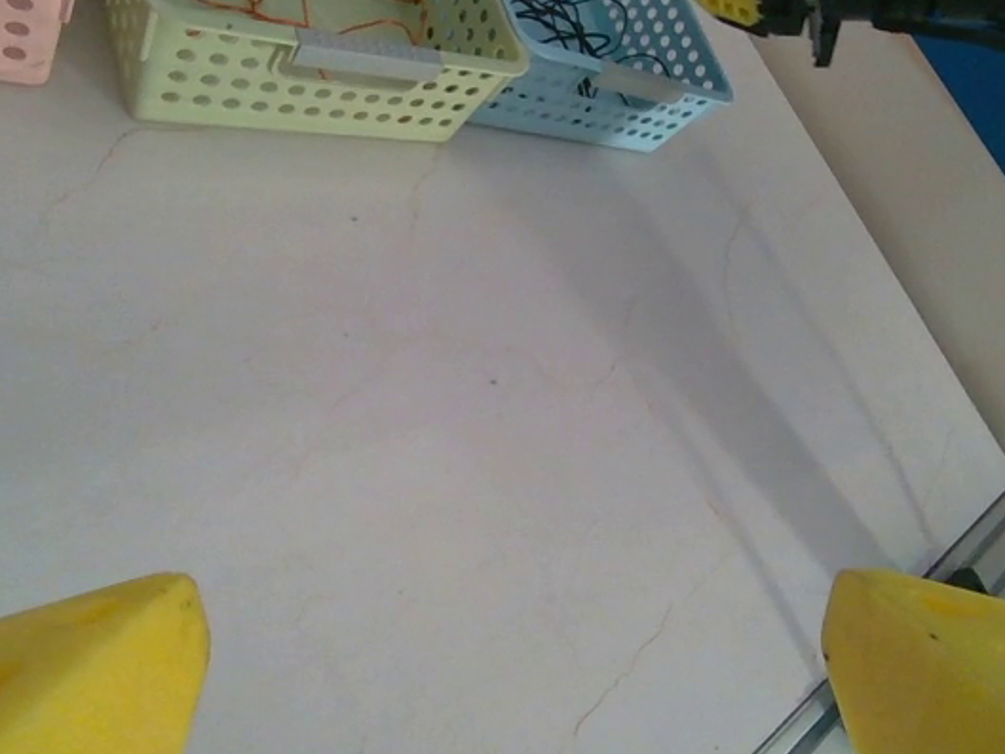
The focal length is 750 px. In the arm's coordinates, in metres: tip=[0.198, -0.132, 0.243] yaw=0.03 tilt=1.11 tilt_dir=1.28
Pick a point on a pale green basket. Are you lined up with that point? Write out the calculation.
Pale green basket: pixel (194, 65)
Spot straight below the gripper: (156, 736)
Gap right in the picture ~ -0.056 m (measured in the arm's xy plane; from this camera angle, the point appears right of the landing spot)
Gap up in the picture ~ 0.264 m
Picture right, in the arm's axes = (cos(yaw), sin(yaw)) = (cos(0.03), sin(0.03)) = (1.000, 0.030)
Picture up, in the arm's axes = (-sin(yaw), cos(yaw)) = (-0.030, 1.000)
Move = gap right * picture right + gap up * picture up = -0.056 * (1.000, 0.030) + 0.264 * (-0.030, 1.000) = (-0.064, 0.262) m
New position = tip + move = (0.198, -0.132) + (-0.064, 0.262) = (0.134, 0.130) m
Distance to move = sqrt((-0.064)**2 + 0.262**2) = 0.270 m
Lined up (within 0.02 m)? 0.270 >= 0.02, so no
